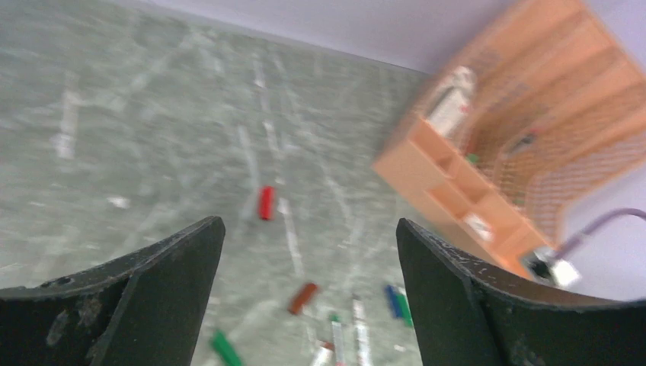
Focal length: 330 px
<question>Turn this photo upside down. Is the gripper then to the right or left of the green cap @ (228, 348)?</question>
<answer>Left</answer>
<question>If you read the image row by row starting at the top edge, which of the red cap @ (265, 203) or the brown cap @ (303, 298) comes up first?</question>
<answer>The red cap</answer>
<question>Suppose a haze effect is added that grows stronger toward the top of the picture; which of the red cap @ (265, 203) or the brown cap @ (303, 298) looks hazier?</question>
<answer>The red cap</answer>
